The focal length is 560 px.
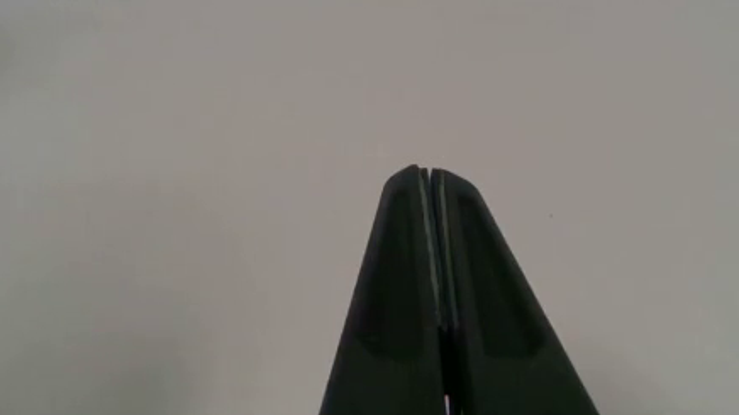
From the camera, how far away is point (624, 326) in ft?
0.994

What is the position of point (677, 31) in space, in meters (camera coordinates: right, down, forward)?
(0.262, -0.151, 0.465)

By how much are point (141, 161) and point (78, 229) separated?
0.063 m

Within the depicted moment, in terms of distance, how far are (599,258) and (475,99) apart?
0.156 metres

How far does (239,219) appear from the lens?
35.7cm

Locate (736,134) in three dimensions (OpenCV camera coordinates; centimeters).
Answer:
(26.1, -5.2, 38.8)

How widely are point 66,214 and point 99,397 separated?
0.132 metres

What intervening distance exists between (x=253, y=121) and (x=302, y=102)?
0.040 m

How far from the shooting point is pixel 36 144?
0.406m

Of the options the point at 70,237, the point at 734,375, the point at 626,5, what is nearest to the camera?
the point at 734,375

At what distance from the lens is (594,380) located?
0.936 feet

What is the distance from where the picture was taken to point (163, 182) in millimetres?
379

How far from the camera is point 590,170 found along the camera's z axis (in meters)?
0.372

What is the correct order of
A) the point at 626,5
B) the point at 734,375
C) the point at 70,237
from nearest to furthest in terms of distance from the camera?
the point at 734,375 < the point at 70,237 < the point at 626,5

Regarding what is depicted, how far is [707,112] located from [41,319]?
0.461m

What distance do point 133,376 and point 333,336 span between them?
10.6cm

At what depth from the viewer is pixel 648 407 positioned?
0.907ft

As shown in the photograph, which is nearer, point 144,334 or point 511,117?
point 144,334

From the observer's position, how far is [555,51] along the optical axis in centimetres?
45.6

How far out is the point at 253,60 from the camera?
0.462 m

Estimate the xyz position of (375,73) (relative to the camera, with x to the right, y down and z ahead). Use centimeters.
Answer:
(0.4, -10.7, 44.5)

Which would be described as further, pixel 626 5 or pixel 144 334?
pixel 626 5

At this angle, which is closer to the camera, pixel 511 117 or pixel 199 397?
pixel 199 397
